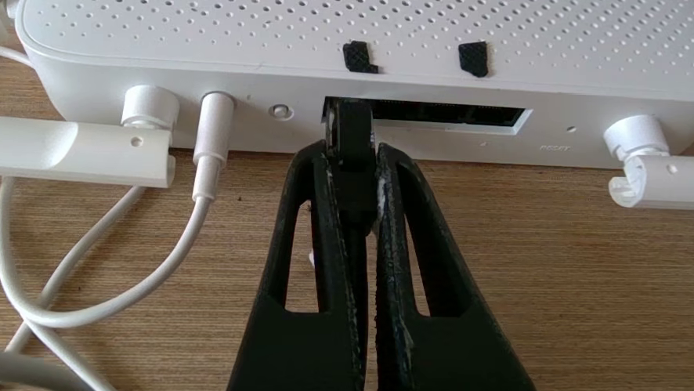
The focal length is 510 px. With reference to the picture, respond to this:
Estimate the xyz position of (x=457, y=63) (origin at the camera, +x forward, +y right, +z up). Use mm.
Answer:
(132, 28, 34)

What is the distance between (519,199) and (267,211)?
0.240ft

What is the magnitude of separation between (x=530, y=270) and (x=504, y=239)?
1.1cm

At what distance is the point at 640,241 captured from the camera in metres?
0.150

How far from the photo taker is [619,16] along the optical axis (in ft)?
0.493

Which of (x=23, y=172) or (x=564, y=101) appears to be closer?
(x=23, y=172)

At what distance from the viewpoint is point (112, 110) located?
129 mm

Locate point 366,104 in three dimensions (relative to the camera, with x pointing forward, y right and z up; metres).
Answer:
(0.127, 0.005, 0.023)

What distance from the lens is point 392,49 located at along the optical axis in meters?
0.130

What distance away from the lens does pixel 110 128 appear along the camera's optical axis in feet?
0.379

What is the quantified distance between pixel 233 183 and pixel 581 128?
9.8cm

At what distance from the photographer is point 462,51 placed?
0.132m

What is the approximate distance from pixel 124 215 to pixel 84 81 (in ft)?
0.119

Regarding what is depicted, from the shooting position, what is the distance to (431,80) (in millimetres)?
127

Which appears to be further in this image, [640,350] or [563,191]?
[563,191]

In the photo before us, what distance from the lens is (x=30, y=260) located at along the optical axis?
0.123m

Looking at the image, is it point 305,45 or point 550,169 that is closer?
point 305,45

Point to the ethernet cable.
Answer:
[352, 128]
